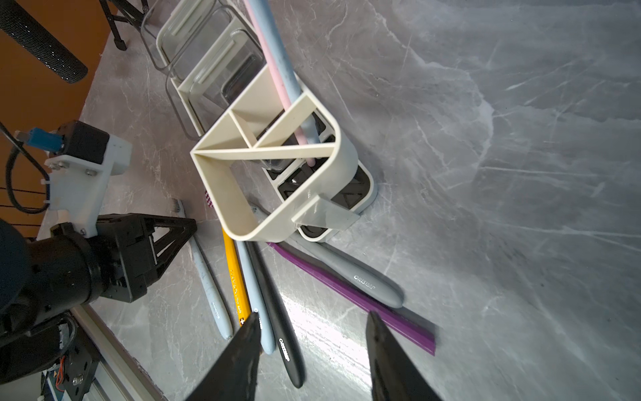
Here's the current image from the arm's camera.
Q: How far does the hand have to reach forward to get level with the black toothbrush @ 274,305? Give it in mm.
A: 92
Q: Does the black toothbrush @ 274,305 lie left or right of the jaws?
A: left
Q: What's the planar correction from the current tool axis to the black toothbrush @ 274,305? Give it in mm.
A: left by 41 / down by 103
